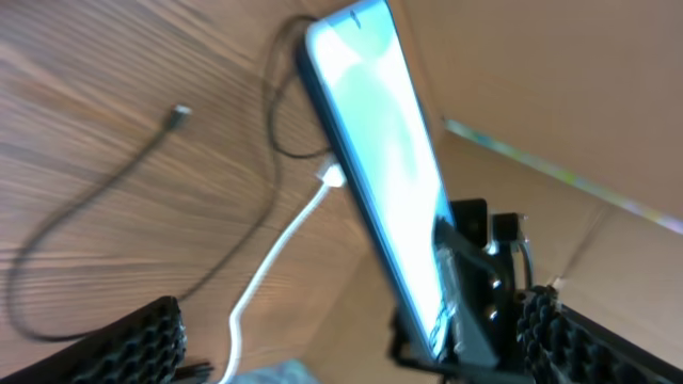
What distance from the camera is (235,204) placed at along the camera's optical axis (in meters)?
0.514

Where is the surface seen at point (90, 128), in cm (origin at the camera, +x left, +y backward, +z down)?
(23.6, -32.2, -6.0)

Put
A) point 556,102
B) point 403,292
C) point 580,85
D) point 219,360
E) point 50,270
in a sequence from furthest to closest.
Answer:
1. point 219,360
2. point 556,102
3. point 580,85
4. point 50,270
5. point 403,292

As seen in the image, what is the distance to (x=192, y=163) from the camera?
42.5cm

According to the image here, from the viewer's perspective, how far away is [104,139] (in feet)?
1.099

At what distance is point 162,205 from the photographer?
0.421m

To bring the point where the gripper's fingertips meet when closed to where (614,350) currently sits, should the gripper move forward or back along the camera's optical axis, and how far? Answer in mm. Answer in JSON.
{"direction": "back", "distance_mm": 24}

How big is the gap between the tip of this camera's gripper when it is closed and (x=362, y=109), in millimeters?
73

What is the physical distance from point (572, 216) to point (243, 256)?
2.558 feet

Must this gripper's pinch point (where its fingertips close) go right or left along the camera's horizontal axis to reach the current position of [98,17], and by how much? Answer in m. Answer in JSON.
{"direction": "left", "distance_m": 0.203}

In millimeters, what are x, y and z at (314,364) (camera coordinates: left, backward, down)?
(81, -997, 495)

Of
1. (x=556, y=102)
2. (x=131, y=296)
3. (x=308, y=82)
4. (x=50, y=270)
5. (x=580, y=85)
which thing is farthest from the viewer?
(x=556, y=102)

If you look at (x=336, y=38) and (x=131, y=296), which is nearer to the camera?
(x=336, y=38)

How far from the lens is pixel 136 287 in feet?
1.471

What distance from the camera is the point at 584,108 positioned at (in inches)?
22.60

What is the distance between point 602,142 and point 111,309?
0.833 m

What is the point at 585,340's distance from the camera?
78 mm

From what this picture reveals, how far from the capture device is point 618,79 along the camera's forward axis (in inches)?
18.85

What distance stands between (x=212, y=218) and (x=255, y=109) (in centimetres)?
16.6

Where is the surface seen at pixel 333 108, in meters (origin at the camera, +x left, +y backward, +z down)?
(0.003, -0.115, -0.028)

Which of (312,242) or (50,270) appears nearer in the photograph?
(50,270)

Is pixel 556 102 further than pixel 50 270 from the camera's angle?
Yes

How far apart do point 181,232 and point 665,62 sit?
2.104ft

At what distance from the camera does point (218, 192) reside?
0.478 m

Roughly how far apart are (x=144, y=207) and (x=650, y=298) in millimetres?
985

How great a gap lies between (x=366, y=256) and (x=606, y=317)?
0.586m

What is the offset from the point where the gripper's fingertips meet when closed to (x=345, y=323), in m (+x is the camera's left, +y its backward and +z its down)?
(-0.009, -0.898, 0.342)
